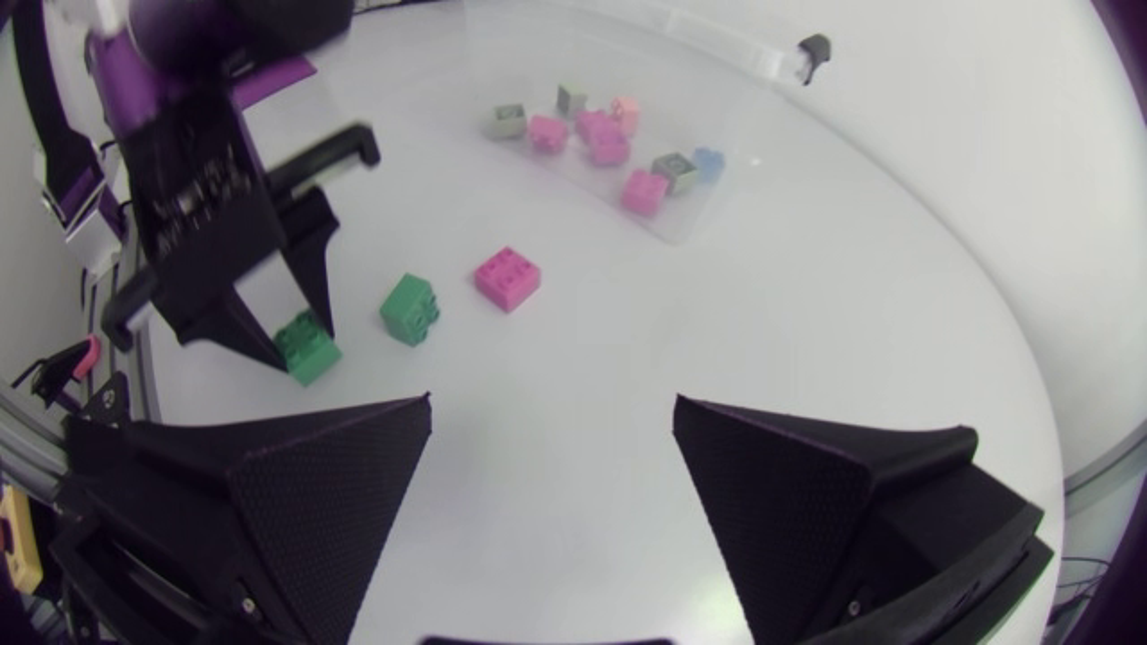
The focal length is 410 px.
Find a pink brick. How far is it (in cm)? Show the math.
Location: (508, 278)
Edges: (489, 297), (526, 260)
Apparent size = √((526 - 489)² + (297 - 260)²) = 52 px
Physical size ≈ 3.4 cm
Distance from the camera = focal length · physical size / apparent size = 410 · 3.4 / 52 = 26.8 cm
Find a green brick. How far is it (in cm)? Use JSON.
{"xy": [309, 350], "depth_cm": 19.7}
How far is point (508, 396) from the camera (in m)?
0.235
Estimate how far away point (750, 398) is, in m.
0.245
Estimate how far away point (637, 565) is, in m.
0.184
